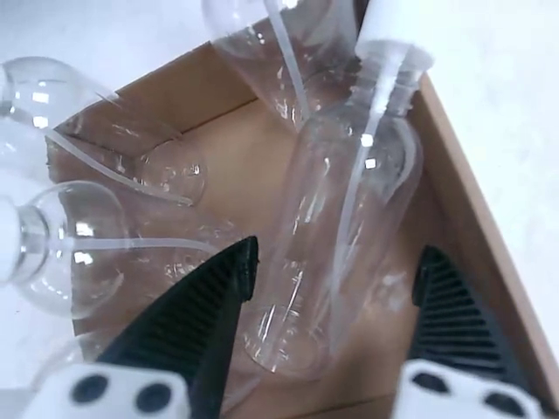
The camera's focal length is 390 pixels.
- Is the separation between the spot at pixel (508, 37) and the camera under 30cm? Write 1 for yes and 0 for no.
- 1
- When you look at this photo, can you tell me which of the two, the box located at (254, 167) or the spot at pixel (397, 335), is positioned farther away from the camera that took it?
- the box located at (254, 167)
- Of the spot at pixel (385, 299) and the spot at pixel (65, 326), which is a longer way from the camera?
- the spot at pixel (65, 326)
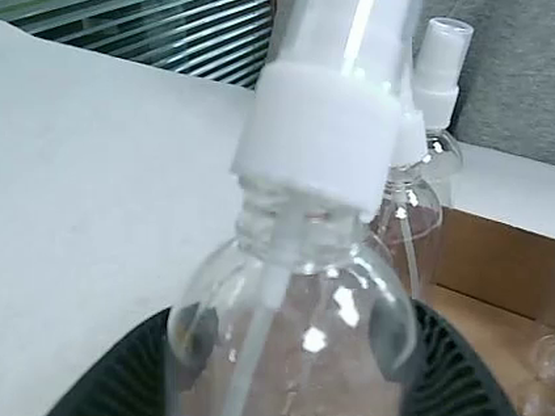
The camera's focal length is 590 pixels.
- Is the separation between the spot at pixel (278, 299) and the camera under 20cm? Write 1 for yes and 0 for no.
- 1
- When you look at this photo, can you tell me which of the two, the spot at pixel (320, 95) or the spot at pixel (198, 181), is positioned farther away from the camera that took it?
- the spot at pixel (198, 181)
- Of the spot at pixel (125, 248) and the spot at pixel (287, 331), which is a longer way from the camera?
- the spot at pixel (125, 248)
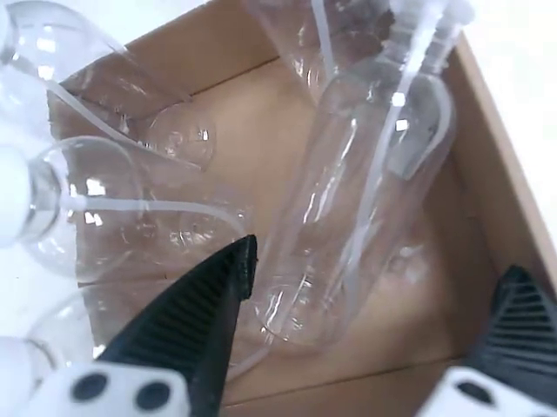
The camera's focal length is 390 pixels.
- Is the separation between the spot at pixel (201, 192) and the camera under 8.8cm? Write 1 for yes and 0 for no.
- 0
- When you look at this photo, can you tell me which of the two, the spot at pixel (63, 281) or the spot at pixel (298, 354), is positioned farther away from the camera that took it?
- the spot at pixel (63, 281)
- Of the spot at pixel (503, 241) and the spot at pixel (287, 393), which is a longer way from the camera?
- the spot at pixel (287, 393)
